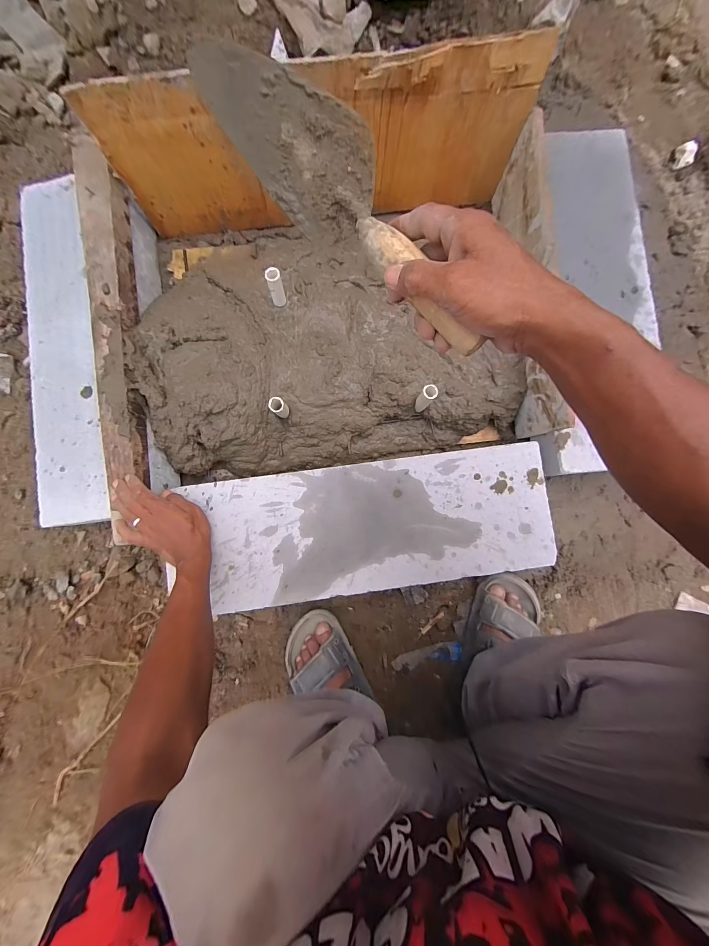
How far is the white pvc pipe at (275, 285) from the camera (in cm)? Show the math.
Opposite edges: (269, 267), (282, 307)
Actual size ≈ 6.8 cm
Size in the image = √((282 − 269)² + (307 − 267)²) = 42 px
Focal length ≈ 320 px
Distance = focal length × actual size ÷ size in the image = 320 × 6.8 ÷ 42 = 51.8 cm
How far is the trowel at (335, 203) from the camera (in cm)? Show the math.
Opposite edges: (232, 43), (461, 355)
Actual size ≈ 31.5 cm
Size in the image = √((461 − 232)² + (355 − 43)²) = 387 px
Distance = focal length × actual size ÷ size in the image = 320 × 31.5 ÷ 387 = 26.0 cm
